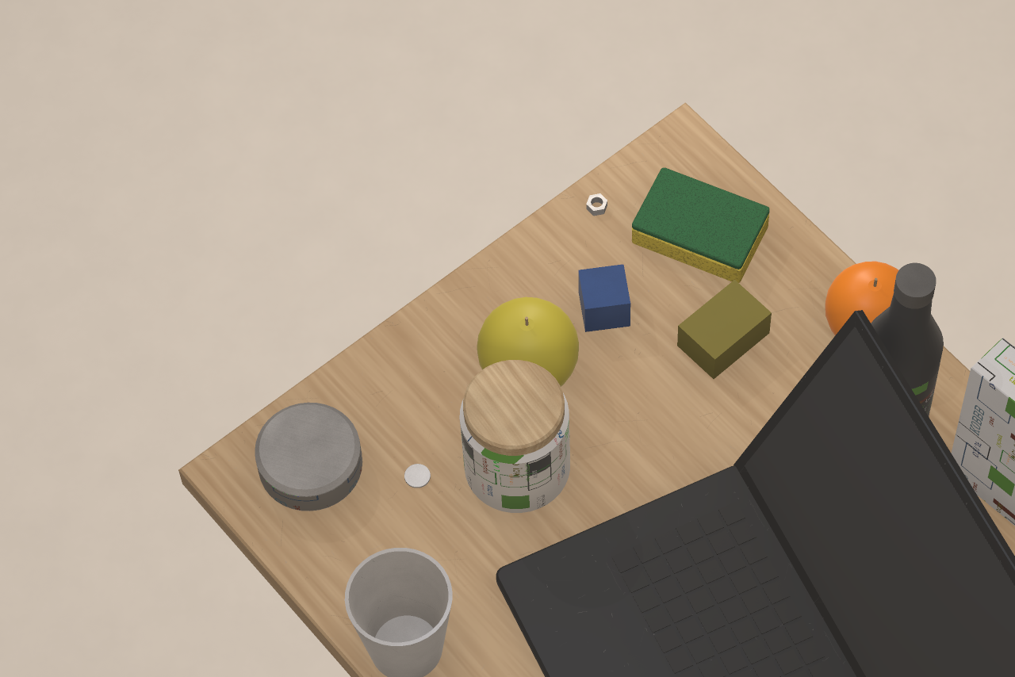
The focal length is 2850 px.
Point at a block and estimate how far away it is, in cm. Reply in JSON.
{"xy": [724, 329], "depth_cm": 233.1}
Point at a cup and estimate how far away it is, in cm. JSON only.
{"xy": [400, 610], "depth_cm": 223.9}
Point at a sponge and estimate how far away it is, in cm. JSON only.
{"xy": [700, 225], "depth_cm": 238.6}
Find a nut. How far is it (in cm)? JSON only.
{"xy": [596, 209], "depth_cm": 242.2}
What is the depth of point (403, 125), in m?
3.598
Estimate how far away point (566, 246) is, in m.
2.415
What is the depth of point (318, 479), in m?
2.274
